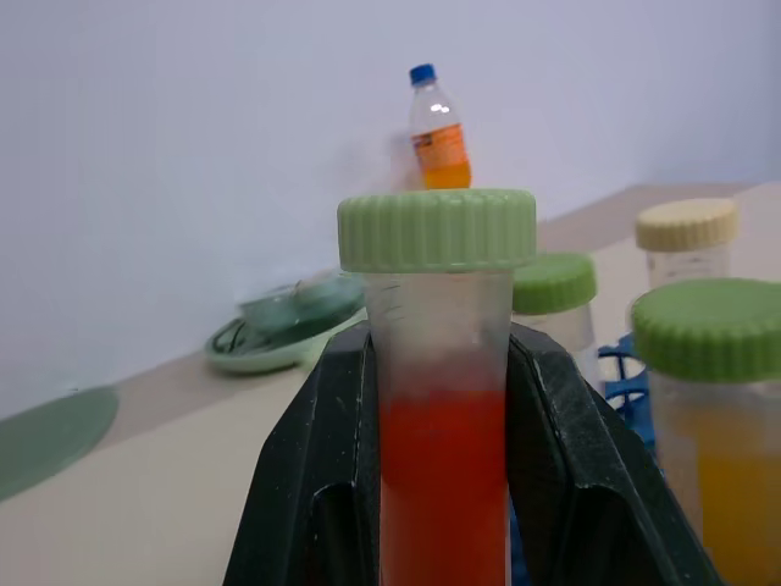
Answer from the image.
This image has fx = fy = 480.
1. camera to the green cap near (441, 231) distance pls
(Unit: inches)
2.8 inches
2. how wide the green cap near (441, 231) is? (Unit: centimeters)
1.2 centimeters
